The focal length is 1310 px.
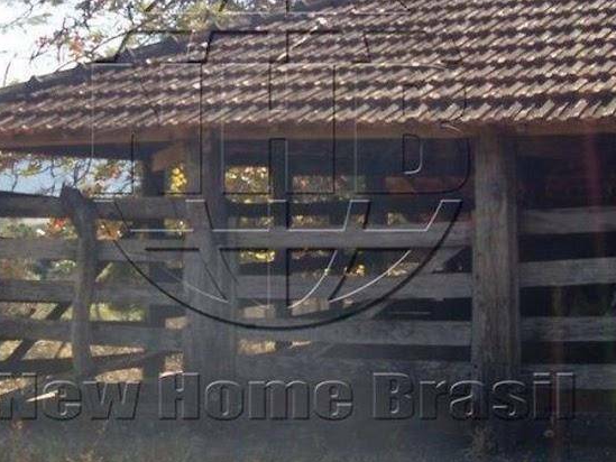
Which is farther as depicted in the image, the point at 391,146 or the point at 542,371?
the point at 391,146

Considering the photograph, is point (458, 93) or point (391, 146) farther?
point (391, 146)

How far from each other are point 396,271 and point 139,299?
213cm

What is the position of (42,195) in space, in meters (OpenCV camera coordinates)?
(-2.23, -0.30, 11.00)

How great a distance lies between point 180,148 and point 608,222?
11.5 ft

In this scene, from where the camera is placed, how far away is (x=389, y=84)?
9.56m

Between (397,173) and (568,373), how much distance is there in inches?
110

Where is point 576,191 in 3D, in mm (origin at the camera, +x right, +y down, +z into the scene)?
(2160, -321, 10586)

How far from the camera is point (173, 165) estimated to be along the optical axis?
38.8 feet

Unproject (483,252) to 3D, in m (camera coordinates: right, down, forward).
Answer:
(1.23, 0.15, 9.23)

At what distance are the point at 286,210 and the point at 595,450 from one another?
358 centimetres

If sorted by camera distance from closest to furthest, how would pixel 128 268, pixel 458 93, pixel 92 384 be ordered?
pixel 458 93, pixel 92 384, pixel 128 268

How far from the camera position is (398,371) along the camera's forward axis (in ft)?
31.9

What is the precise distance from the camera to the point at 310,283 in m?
9.93

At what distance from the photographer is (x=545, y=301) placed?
11.0m

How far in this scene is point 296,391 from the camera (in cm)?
1039

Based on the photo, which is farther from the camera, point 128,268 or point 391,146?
point 128,268

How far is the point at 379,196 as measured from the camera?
1155 centimetres

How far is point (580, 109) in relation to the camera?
8.54m

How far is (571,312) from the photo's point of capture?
10633 mm

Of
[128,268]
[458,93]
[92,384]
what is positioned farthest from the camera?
[128,268]

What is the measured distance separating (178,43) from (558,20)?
3.38 meters

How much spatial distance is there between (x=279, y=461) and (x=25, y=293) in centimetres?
301
